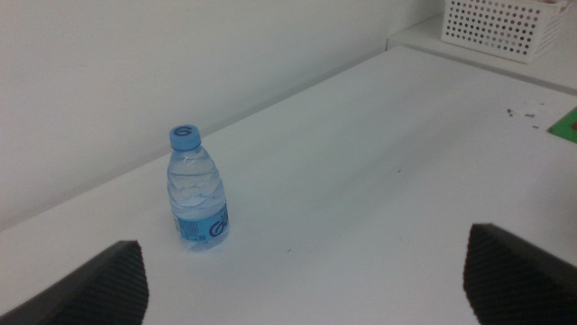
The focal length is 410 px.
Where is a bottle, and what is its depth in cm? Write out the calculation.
Position in the image: (196, 197)
Endpoints: (168, 194), (221, 181)
Apparent size = √((221 − 168)² + (194 − 181)²) = 55 px
True size ≈ 6.2 cm
Distance = focal length × true size / apparent size = 410 × 6.2 / 55 = 46.2 cm
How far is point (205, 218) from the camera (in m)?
0.48
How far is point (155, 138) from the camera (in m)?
0.71
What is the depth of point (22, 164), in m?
0.58
